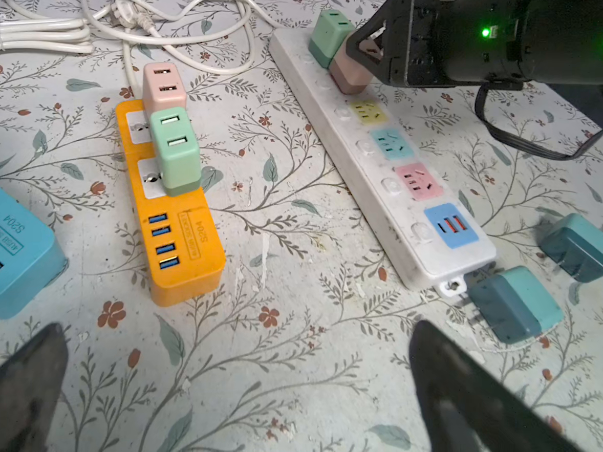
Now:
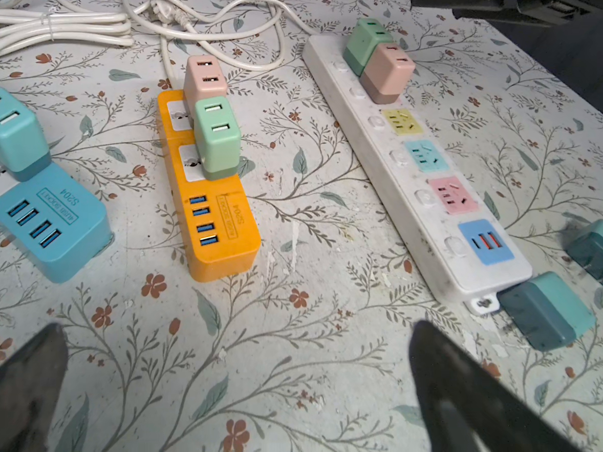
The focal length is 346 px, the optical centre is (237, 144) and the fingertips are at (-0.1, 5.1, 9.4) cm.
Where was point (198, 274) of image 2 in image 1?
[160, 298]
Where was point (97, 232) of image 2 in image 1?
[45, 261]
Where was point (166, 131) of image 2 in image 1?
[125, 144]
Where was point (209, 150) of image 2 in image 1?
[166, 166]
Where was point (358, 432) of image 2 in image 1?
out of view
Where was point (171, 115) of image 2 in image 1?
[130, 127]
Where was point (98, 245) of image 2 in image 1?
[48, 274]
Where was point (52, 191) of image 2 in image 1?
out of view
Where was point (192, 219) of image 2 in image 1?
[151, 240]
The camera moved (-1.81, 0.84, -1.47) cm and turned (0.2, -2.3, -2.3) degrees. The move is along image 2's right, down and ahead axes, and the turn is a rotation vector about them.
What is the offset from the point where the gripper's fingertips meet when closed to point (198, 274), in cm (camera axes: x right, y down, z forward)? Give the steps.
Match in image 1: (160, 298)
Lens distortion: small
Without the rotation = (160, 298) rotated by (-0.2, 2.3, 2.3) degrees = (168, 295)
Disparity in x = 168 - 198 = -30 px
Pixels from centre = 168 - 237 = -69 px
Depth = (focal length * move right - pixels from centre * move ahead) / disparity = (346 * (-1.81) - (-69) * (-1.47)) / (-30) = (-626.26 - 101.43) / (-30) = -727.69 / (-30) = 24.3 cm
Right of the camera ~ -2.7 cm
Down from the camera ~ 8.5 cm
From the fingertips = (right, down, depth) - fingertips = (-2.7, 8.5, 24.3) - (-0.1, 5.1, 9.4) = (-2.6, 3.4, 14.9) cm
Would the fingertips close on that exact spot? no
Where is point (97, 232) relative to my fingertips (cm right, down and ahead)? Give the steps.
Match in image 1: (45, 261)
Lens distortion: small
Without the rotation = (45, 261) rotated by (-0.2, 2.3, 2.3) degrees = (58, 252)
Disparity in x = 58 - 97 = -39 px
Pixels from centre = 58 - 237 = -179 px
Depth = (focal length * move right - pixels from centre * move ahead) / disparity = (346 * (-1.81) - (-179) * (-1.47)) / (-39) = (-626.26 - 263.13) / (-39) = -889.39 / (-39) = 22.8 cm
Right of the camera ~ -9.3 cm
Down from the camera ~ 5.4 cm
From the fingertips = (right, down, depth) - fingertips = (-9.3, 5.4, 22.8) - (-0.1, 5.1, 9.4) = (-9.2, 0.3, 13.4) cm
Would the fingertips close on that exact spot? no
